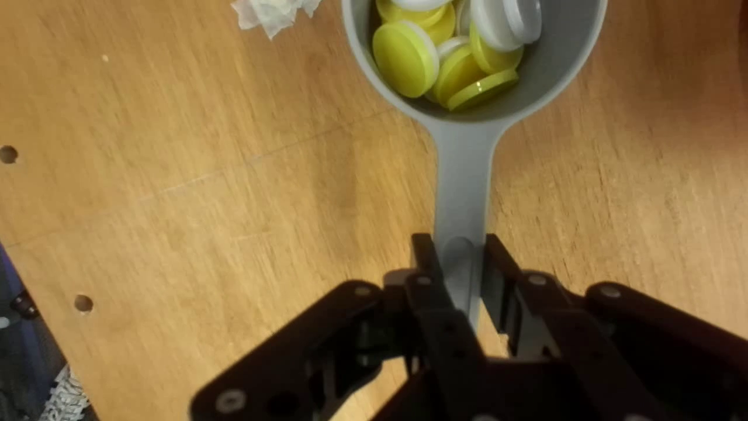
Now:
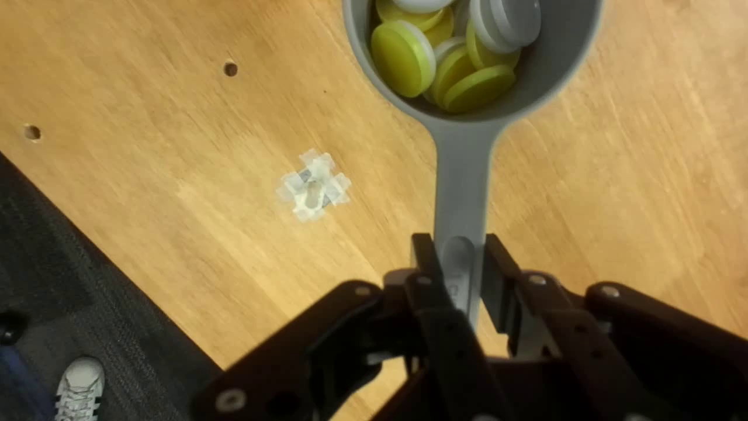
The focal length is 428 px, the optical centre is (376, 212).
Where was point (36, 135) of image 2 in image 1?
[87, 307]
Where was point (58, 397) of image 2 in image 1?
[55, 384]
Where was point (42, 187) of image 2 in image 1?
[73, 364]
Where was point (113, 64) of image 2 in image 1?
[203, 254]
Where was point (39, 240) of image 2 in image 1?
hidden
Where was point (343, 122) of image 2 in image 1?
hidden
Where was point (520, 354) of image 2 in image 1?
on the gripper
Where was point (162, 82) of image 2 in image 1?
[254, 287]
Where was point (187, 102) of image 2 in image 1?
[276, 317]
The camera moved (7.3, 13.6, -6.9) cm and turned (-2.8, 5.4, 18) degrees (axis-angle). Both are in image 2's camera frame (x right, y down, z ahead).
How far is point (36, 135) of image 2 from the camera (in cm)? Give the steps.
Same point in image 1: (87, 307)
Lens distortion: small
Without the rotation = (87, 307) rotated by (2.8, -5.4, -18) degrees = (74, 386)
Shift in y = 386 − 135 = 251 px
Pixels from centre = 386 − 212 = 174 px
Depth = (focal length × move down − pixels from centre × move ahead) ÷ shift = (428 × 13.6 − 174 × (-6.9)) ÷ 251 = (5820.8 − (-1200.6)) ÷ 251 = 7021.4 ÷ 251 = 28.0 cm
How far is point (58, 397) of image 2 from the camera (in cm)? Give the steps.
Same point in image 1: (55, 384)
Lens distortion: small
Without the rotation = (55, 384) rotated by (2.8, -5.4, -18) degrees = (68, 472)
Shift in y = 472 − 397 = 75 px
Pixels from centre = 472 − 212 = 260 px
Depth = (focal length × move down − pixels from centre × move ahead) ÷ shift = (428 × 13.6 − 260 × (-6.9)) ÷ 75 = (5820.8 − (-1794)) ÷ 75 = 7614.8 ÷ 75 = 101.5 cm
